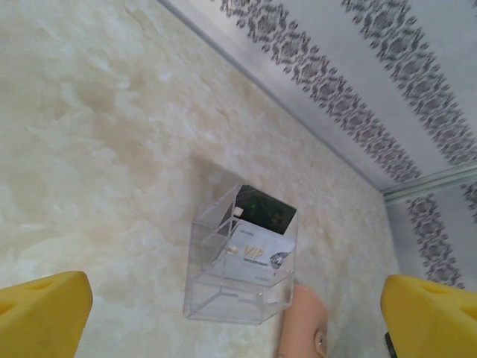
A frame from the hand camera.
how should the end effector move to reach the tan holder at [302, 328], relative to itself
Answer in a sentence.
The fingertips need to go 7.8 cm right, 23.2 cm down and 16.2 cm forward.
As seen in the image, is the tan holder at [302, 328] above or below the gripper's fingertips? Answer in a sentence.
The tan holder at [302, 328] appears below the gripper's fingertips in the image.
